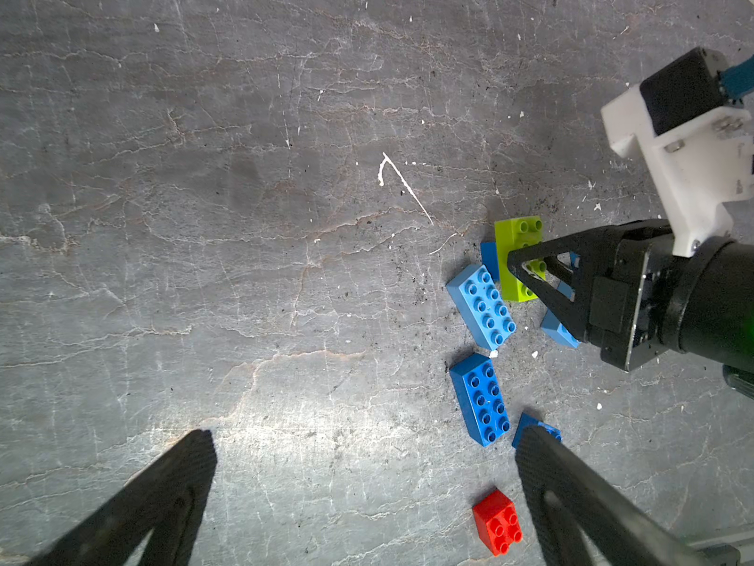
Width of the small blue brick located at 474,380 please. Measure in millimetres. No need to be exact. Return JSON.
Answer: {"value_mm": 34}
